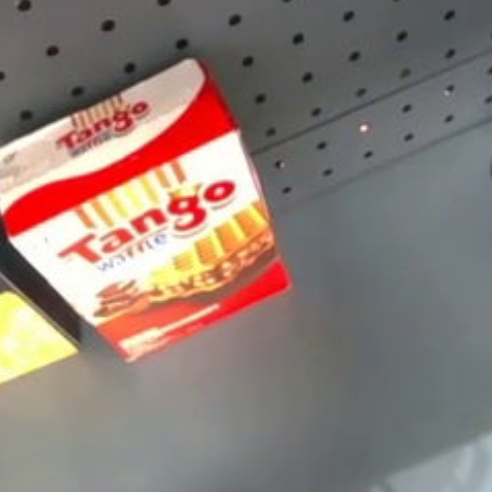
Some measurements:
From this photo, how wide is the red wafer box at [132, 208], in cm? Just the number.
9.8
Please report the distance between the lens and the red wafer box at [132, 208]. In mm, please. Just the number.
272
